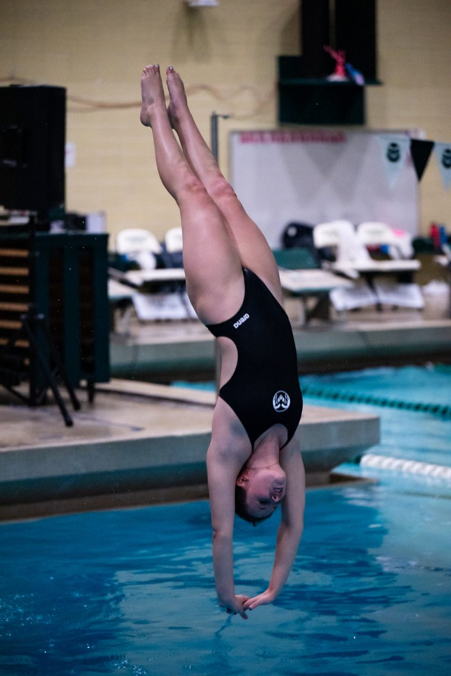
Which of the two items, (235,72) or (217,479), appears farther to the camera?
(235,72)

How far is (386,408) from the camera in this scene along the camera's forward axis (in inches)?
607

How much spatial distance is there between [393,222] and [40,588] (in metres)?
16.8

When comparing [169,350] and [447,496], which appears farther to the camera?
[169,350]

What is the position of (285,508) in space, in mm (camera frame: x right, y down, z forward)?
(210, 593, 6852)

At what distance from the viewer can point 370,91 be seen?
80.2 feet

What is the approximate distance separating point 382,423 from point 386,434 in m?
0.61

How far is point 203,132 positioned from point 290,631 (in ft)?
48.6

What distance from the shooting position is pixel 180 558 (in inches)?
367

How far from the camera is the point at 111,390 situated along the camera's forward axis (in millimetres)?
13280

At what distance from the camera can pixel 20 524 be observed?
9994 millimetres

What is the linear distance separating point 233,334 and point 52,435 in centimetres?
376

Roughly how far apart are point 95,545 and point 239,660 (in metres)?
2.51

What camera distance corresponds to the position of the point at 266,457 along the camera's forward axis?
6687mm

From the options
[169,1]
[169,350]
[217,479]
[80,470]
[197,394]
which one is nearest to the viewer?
[217,479]

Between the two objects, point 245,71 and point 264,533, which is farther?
point 245,71

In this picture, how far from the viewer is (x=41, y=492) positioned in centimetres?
1016

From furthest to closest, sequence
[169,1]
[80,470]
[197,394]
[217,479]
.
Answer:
[169,1] > [197,394] > [80,470] > [217,479]

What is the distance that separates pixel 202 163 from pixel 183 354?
994 cm

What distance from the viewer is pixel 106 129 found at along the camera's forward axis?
22.2 meters

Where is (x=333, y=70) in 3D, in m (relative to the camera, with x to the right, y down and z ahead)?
(1.28, -3.18, 23.37)

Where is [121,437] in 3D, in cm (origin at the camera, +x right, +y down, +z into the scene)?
(-53, 51, 1009)

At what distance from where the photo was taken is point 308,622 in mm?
7885
